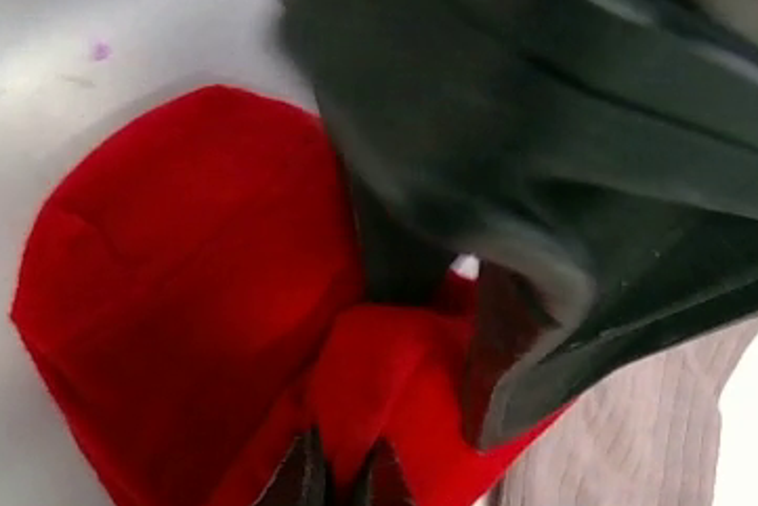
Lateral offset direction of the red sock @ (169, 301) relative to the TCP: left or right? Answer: left
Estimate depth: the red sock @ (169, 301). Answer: roughly 14.3 centimetres
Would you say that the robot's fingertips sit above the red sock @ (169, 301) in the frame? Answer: no
